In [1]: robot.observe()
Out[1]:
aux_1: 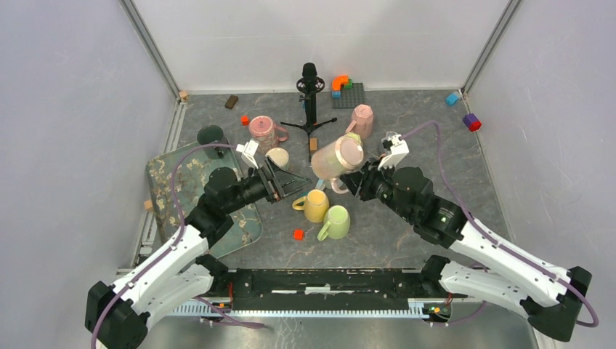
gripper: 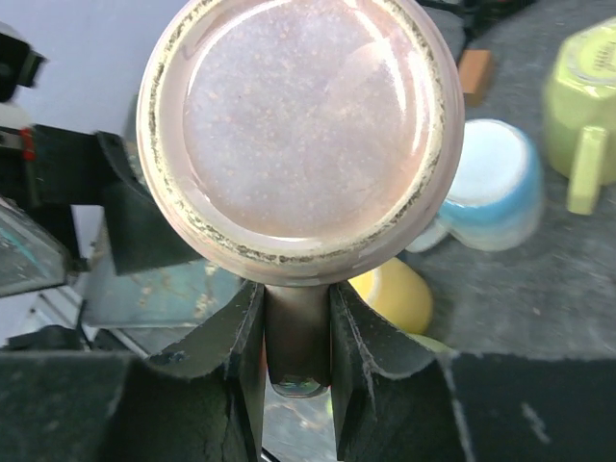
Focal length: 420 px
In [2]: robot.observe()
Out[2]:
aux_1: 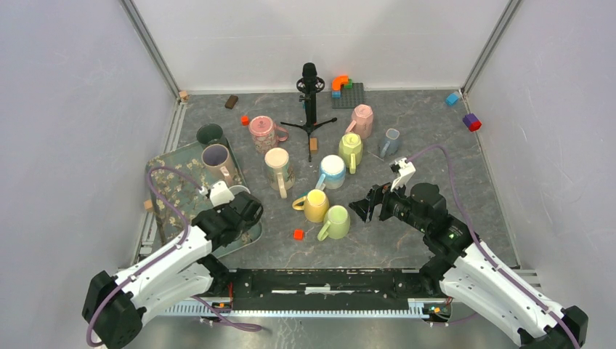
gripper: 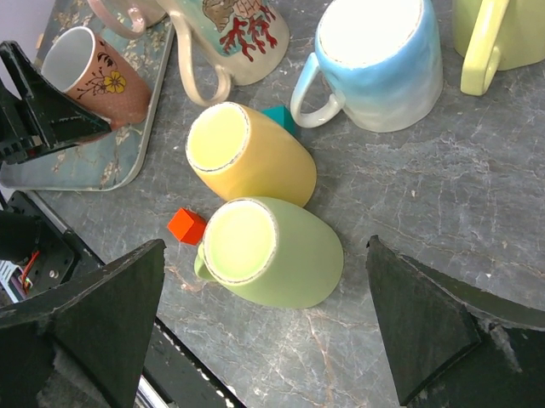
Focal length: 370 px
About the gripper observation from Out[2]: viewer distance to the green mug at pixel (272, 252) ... 0.223 m
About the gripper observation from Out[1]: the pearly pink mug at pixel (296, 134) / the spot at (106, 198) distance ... 0.221 m
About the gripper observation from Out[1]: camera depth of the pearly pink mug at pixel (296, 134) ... 0.100 m
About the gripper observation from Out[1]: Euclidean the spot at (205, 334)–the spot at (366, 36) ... 0.077 m
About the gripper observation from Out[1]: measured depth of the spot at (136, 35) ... 0.730 m
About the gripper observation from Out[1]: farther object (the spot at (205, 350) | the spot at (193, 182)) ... the spot at (193, 182)
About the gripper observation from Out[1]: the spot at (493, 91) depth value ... 0.422 m
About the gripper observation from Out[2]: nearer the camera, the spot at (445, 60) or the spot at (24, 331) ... the spot at (24, 331)
